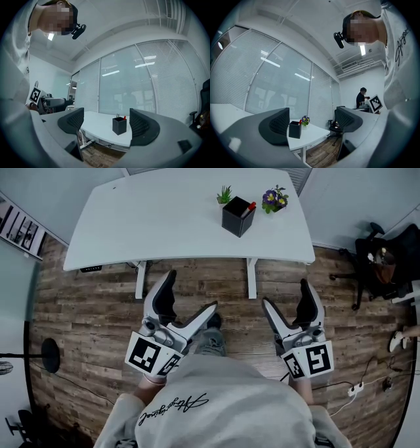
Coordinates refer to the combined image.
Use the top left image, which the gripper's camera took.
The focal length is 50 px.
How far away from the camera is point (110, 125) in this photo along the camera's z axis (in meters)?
0.439

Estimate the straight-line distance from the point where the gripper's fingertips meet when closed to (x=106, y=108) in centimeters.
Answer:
94.5

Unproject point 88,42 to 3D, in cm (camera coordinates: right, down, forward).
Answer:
(-75.1, -181.4, 170.9)

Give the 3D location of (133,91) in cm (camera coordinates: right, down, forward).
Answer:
(48.4, 10.9, 77.0)

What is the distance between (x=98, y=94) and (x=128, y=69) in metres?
0.818

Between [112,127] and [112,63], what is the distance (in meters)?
1.215

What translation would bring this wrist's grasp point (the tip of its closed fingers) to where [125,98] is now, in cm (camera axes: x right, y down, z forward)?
(35.1, 19.7, 70.9)

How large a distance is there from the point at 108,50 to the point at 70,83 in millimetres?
2382

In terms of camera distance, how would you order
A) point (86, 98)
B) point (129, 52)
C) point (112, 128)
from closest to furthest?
point (112, 128) < point (129, 52) < point (86, 98)

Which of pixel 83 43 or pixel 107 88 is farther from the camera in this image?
pixel 83 43

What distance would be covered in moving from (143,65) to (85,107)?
5.455ft

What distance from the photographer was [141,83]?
73.0cm

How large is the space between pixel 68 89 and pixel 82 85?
1.263 m

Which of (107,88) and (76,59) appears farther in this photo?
(76,59)

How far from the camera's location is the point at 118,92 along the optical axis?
906 millimetres

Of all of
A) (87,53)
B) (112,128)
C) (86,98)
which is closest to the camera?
(112,128)

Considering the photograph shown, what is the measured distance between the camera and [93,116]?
2.432 ft

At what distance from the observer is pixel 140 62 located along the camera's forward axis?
81.2 centimetres

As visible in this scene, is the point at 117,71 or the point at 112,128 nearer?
the point at 112,128

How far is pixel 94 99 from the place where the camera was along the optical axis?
3.800ft

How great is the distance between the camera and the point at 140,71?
787 mm

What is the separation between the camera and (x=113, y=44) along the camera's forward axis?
1348 mm

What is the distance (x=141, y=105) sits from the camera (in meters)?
0.648

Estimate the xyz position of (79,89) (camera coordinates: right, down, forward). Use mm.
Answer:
(-899, 177, 1608)

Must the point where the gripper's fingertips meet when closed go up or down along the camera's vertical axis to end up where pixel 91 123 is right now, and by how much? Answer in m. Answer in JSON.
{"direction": "down", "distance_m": 0.396}

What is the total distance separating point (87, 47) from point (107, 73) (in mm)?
2067

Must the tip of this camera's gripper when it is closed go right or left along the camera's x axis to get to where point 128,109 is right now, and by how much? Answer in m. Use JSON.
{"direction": "right", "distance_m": 0.387}
